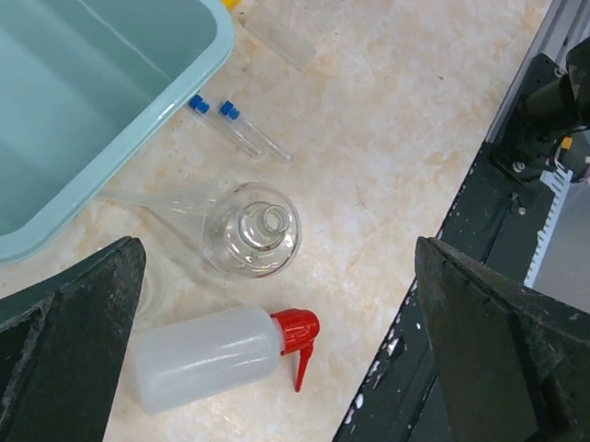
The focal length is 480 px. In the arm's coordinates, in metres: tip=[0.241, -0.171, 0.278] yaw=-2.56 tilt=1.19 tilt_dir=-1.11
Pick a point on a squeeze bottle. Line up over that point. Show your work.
Squeeze bottle: at (196, 358)
Where the gripper would land: (185, 305)
Offset right in the image: about 0.005 m
Offset up in the image: about -0.039 m
Image right, in the arm's axes = (cos(yaw), sin(yaw)) = (cos(-2.56), sin(-2.56)) = (-0.836, -0.549)
Image up, in the arm's axes = (-sin(yaw), cos(yaw)) = (0.549, -0.836)
Move = offset right * image right + offset up * image up = 0.005 * (-0.836, -0.549) + (-0.039) * (0.549, -0.836) = (-0.026, 0.030) m
Goal = tip + move = (0.241, -0.171) + (-0.026, 0.030) = (0.215, -0.141) m
Distance to move = sqrt((-0.026)^2 + 0.030^2) = 0.040 m
Lined up before the move (within 0.02 m)? 0.040 >= 0.02, so no
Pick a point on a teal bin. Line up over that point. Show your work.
Teal bin: at (12, 43)
Where the gripper would land: (185, 305)
Offset right in the image: about -0.160 m
Offset up in the image: about 0.210 m
Image right, in the arm's axes = (cos(yaw), sin(yaw)) = (cos(-2.56), sin(-2.56)) = (-0.836, -0.549)
Image up, in the arm's axes = (-sin(yaw), cos(yaw)) = (0.549, -0.836)
Move = offset right * image right + offset up * image up = -0.160 * (-0.836, -0.549) + 0.210 * (0.549, -0.836) = (0.249, -0.088) m
Goal = tip + move = (0.241, -0.171) + (0.249, -0.088) = (0.490, -0.259) m
Distance to move = sqrt(0.249^2 + (-0.088)^2) = 0.264 m
Lined up before the move (within 0.02 m)? 0.264 >= 0.02, so no
